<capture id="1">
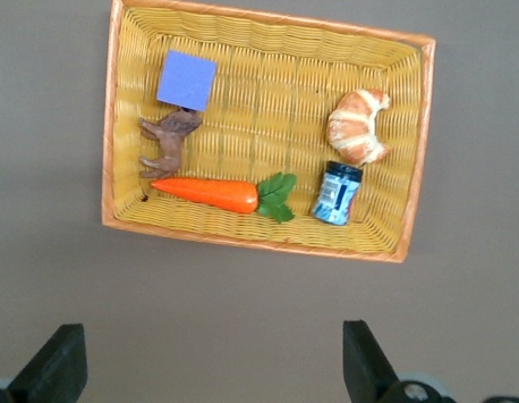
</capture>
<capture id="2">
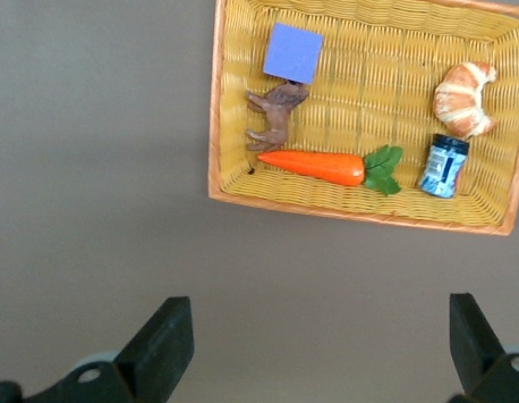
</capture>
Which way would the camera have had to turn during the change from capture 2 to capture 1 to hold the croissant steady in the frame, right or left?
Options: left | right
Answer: left
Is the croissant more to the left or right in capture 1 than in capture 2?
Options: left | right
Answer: left
